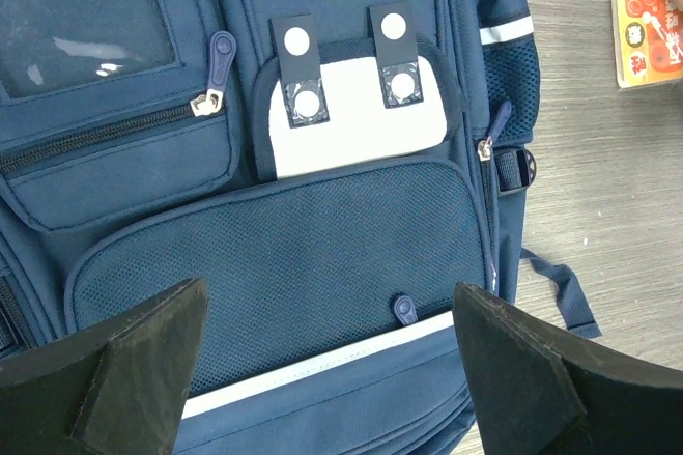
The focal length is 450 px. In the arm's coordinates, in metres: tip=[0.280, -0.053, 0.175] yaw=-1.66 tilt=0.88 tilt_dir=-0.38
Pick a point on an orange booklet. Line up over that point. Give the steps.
Orange booklet: at (653, 34)
Spot straight below the gripper: (267, 257)
Error right in the image ≈ 0.356 m
Error up in the image ≈ 0.183 m
Image right, in the arm's axes = (cos(yaw), sin(yaw)) = (cos(-1.66), sin(-1.66)) = (-0.089, -0.996)
Image up, in the arm's axes = (-sin(yaw), cos(yaw)) = (0.996, -0.089)
Move = error right * image right + error up * image up = 0.356 * (-0.089, -0.996) + 0.183 * (0.996, -0.089) = (0.151, -0.371) m
Target = tip + move = (0.280, -0.053) + (0.151, -0.371) = (0.431, -0.424) m
Distance to move = sqrt(0.151^2 + (-0.371)^2) = 0.401 m
Lined up to begin with (within 0.02 m)? 0.401 >= 0.02, so no
